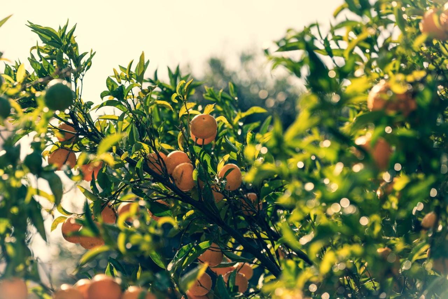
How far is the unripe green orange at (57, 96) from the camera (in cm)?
247.0
